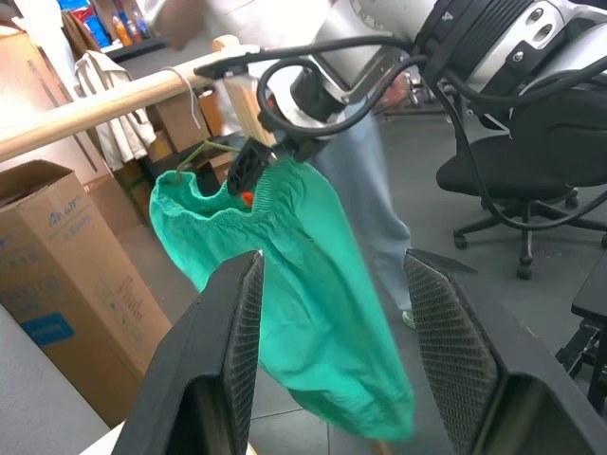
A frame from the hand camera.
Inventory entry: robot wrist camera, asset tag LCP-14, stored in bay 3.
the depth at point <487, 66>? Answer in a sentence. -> The distance between the lens and point <487, 66> is 214 mm.
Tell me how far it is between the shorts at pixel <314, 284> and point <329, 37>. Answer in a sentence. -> The straight-line distance between the shorts at pixel <314, 284> and point <329, 37> is 238 mm.
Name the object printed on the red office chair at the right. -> The office chair is black, not red, and no printed object can be seen on it.
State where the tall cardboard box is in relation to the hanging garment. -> The tall cardboard box stands to the left of the hanging garment.
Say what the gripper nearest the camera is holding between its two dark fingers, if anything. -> The two dark fingers nearest the camera are open and don't appear to be gripping anything.
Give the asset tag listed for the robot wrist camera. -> The asset tag listed for the robot wrist camera is LCP-14.
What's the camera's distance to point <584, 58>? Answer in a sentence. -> The camera depth at point <584, 58> is 190 mm.
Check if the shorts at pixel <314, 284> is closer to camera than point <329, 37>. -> No
